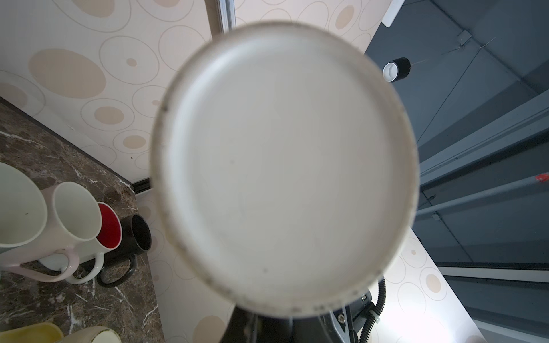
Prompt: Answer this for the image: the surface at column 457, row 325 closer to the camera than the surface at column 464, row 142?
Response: Yes

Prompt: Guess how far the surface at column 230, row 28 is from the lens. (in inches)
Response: 16.1 inches

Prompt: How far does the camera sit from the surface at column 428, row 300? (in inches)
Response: 27.4 inches

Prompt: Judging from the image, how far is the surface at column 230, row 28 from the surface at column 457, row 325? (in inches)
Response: 44.0 inches

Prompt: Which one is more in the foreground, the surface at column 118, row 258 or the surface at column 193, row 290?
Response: The surface at column 118, row 258

